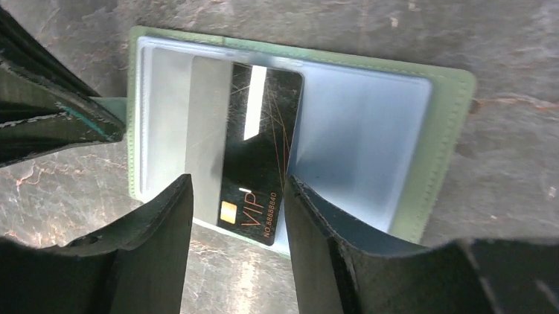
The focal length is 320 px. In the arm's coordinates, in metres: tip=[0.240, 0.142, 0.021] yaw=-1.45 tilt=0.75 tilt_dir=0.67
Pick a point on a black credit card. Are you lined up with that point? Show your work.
Black credit card: pixel (266, 88)
Where the gripper would land if it went straight down: (248, 172)
Error right in the picture ≈ 0.008 m
Error up in the picture ≈ 0.041 m
Picture right, in the arm's axes = (cos(yaw), sin(yaw)) = (cos(-1.45), sin(-1.45)) = (0.121, -0.993)
Picture up, in the arm's axes = (-sin(yaw), cos(yaw)) = (0.993, 0.121)
Move = error right × picture right + error up × picture up = 0.008 × (0.121, -0.993) + 0.041 × (0.993, 0.121) = (0.042, -0.003) m
New position = tip + move = (0.240, 0.142) + (0.042, -0.003) = (0.282, 0.139) m
Length of the move = √(0.042² + (-0.003)²) = 0.042 m
Lined up (within 0.02 m)? 0.042 ≥ 0.02, so no
